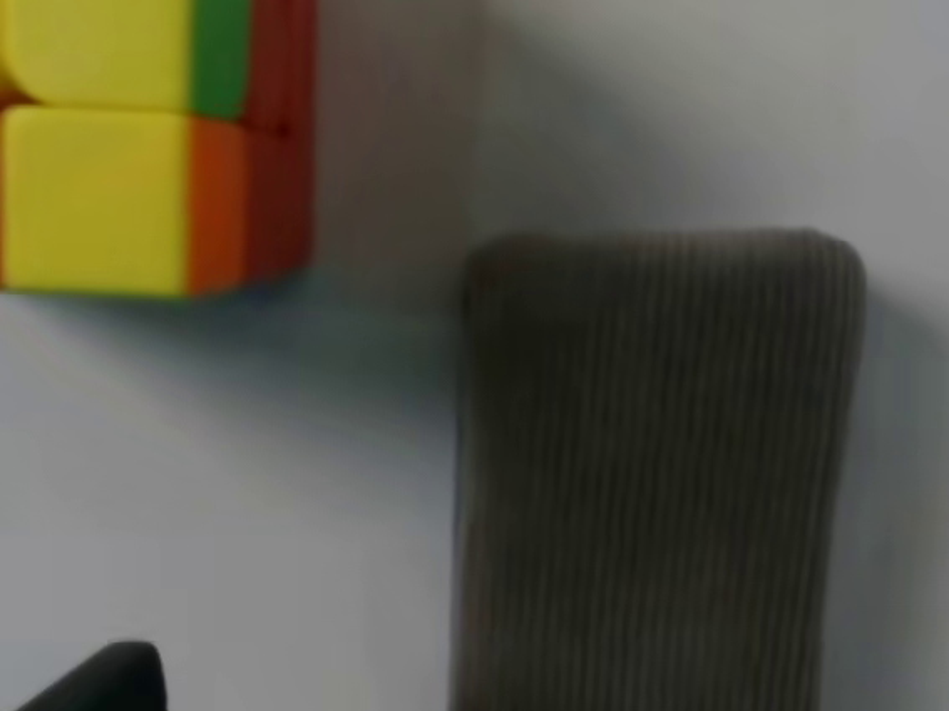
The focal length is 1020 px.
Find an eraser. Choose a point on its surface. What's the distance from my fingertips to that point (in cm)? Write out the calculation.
Where the fingertips would meet: pixel (560, 657), depth: about 12.0 cm
Eraser: pixel (653, 504), depth: about 16.1 cm
Ahead = object depth - fingertip depth = 16.1 - 12.0 = 4.1 cm
Right of the fingertips: about 1.6 cm
Down from the fingertips: about -1.4 cm
Straight-line distance = sqrt(ahead^2 + right^2 + down^2) = sqrt(4.1^2 + 1.6^2 + (-1.4)^2) = 4.6 cm
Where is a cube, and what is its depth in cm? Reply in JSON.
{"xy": [153, 141], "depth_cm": 11.0}
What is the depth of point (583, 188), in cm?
17.1
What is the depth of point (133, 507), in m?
0.181
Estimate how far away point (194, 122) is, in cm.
11.1
